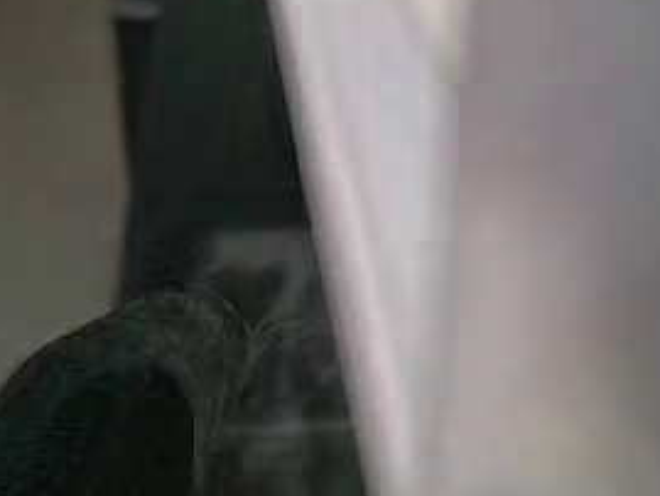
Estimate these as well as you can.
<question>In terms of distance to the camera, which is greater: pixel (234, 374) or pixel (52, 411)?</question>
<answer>Pixel (234, 374).</answer>
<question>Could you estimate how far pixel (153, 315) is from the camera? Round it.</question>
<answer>Roughly 0.09 m.</answer>
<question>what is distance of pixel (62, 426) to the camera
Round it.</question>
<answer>Roughly 0.07 m.</answer>
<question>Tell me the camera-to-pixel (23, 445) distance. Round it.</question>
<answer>Roughly 0.07 m.</answer>
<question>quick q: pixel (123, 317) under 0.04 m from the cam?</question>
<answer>Nope.</answer>
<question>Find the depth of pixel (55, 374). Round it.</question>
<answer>Roughly 0.08 m.</answer>
